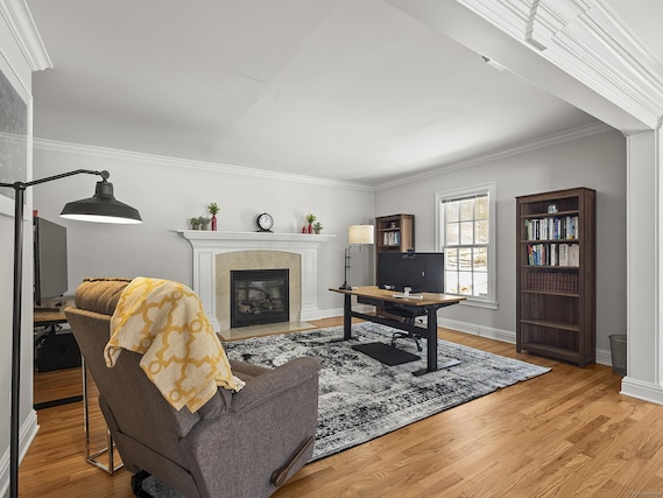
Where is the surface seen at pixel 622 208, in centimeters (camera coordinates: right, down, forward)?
(296, -42, 372)

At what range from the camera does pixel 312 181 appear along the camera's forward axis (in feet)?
20.8

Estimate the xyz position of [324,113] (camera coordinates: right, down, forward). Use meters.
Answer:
(-0.07, -1.31, 3.43)

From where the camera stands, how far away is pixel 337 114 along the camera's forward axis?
11.4 ft

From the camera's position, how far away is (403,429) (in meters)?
2.43

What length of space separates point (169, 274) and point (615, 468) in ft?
16.3

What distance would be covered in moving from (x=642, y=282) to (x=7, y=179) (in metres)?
4.45

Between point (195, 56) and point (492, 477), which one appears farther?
point (195, 56)

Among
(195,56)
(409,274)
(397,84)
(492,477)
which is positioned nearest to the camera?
(492,477)

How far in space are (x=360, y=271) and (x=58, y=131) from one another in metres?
5.02

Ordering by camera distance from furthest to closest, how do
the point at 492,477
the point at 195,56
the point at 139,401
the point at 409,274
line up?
the point at 409,274 → the point at 195,56 → the point at 492,477 → the point at 139,401

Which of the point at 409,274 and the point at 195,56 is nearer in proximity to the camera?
the point at 195,56

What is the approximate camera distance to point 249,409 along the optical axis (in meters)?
1.50

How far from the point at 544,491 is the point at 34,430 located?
3077 millimetres

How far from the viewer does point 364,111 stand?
11.1 ft

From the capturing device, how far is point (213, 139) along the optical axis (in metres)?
4.19

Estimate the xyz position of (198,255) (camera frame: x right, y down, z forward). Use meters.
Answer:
(-1.96, 0.10, 5.17)

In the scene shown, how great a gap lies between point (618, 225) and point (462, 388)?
7.93 feet

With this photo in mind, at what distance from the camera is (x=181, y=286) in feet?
4.08

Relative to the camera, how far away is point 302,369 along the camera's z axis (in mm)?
1748

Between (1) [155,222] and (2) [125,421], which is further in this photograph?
(1) [155,222]

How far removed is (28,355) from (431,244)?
510 centimetres

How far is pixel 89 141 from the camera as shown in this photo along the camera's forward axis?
422 centimetres
